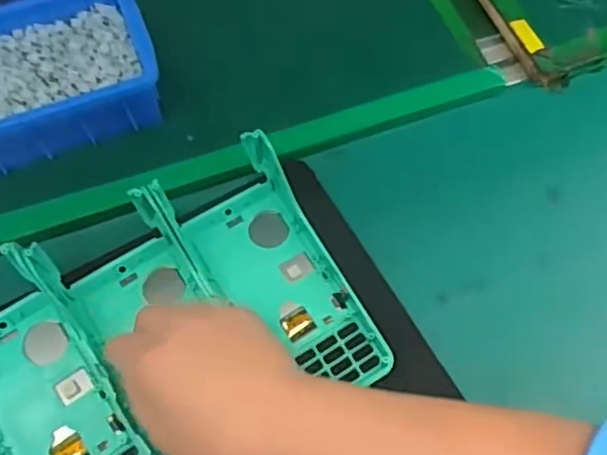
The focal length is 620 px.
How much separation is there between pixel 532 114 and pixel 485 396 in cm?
22.1

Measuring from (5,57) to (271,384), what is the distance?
0.301 meters

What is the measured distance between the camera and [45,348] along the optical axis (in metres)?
0.399

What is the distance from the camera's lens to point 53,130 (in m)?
0.422

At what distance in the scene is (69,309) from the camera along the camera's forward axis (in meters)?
0.397

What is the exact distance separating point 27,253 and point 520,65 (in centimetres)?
37.9

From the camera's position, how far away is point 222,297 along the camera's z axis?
1.302 ft

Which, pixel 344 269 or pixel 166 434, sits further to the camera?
pixel 344 269

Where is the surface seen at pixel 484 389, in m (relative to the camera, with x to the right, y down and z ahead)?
(0.123, 0.110, 0.412)

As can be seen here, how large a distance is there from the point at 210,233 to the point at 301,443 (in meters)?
0.169

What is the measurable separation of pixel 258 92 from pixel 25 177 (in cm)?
17.7

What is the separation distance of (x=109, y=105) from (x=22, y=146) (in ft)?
0.204

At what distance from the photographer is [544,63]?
46.9 cm

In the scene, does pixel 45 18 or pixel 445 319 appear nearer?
pixel 445 319

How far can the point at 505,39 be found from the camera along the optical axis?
0.496 meters

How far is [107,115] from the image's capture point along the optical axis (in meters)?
0.430

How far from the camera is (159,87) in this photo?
1.423 feet

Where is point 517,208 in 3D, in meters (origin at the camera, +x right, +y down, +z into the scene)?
(0.164, -0.014, 0.462)

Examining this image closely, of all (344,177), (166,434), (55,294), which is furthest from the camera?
(344,177)

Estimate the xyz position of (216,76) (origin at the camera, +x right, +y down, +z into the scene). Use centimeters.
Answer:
(-6.3, -11.0, 46.2)

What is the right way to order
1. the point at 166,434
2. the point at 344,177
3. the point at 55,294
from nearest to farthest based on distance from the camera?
the point at 166,434 → the point at 55,294 → the point at 344,177

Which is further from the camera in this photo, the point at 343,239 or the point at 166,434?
the point at 343,239

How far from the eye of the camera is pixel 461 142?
0.480 metres
